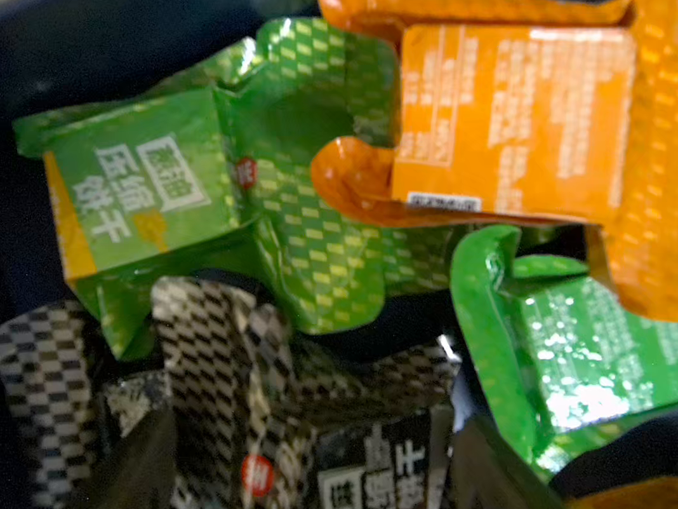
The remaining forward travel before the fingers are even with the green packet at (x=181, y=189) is 2.0 cm.
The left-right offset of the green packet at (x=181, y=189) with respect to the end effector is 2.7 cm to the left.
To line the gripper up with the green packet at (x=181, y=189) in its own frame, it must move 4.8 cm up.
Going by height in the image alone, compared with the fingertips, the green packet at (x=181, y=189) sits higher.
